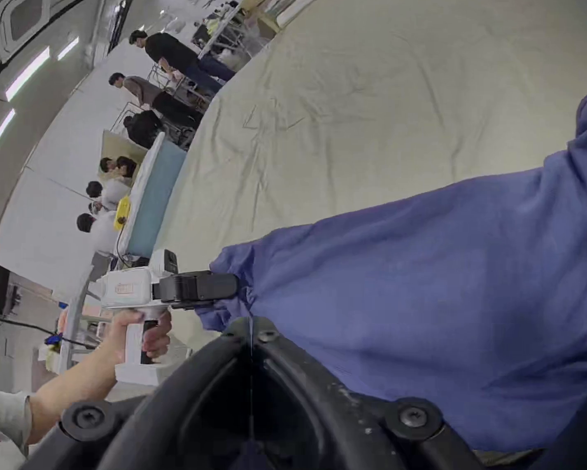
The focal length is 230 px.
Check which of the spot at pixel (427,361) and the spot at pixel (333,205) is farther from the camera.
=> the spot at pixel (333,205)
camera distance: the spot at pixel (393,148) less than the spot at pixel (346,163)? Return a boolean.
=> true
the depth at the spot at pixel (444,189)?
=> 19.0 cm
